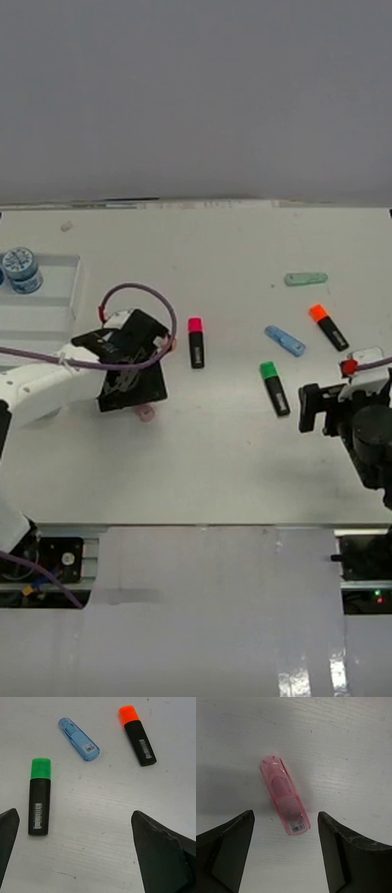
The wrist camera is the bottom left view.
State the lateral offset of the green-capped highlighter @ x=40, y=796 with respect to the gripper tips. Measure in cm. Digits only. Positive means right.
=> -4.9
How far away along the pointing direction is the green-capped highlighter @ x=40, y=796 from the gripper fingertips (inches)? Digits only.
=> 3.3
